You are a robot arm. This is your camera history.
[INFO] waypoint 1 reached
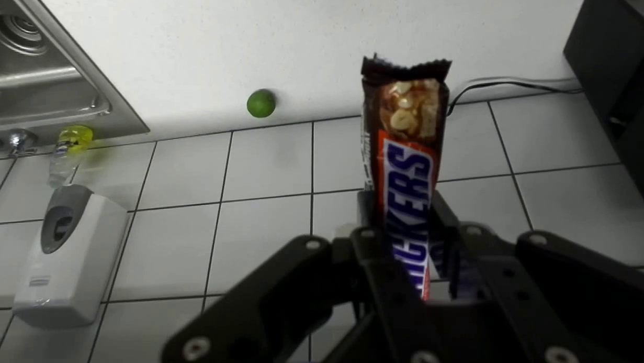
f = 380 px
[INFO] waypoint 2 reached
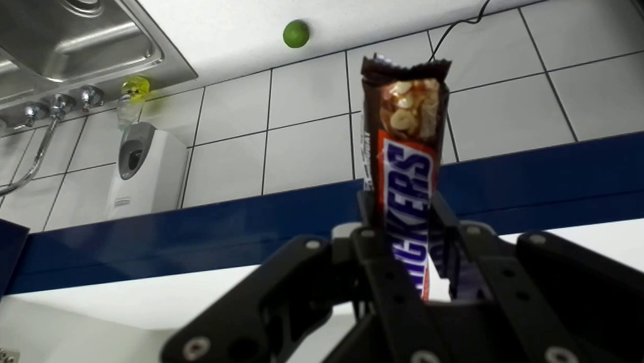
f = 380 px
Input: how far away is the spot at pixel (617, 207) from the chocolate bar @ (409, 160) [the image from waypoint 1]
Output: As the crow flies, the chocolate bar @ (409, 160) to the spot at pixel (617, 207) is 69.7 cm.
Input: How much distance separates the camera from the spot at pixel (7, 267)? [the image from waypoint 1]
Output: The camera is separated from the spot at pixel (7, 267) by 80.7 cm.
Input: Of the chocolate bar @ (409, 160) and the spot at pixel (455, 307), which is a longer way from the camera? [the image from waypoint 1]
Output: Between the chocolate bar @ (409, 160) and the spot at pixel (455, 307), the more distant from the lens is the chocolate bar @ (409, 160).
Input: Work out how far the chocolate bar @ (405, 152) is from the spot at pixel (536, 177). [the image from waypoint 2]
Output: Measured in 3D, the distance from the chocolate bar @ (405, 152) to the spot at pixel (536, 177) is 22.7 cm.
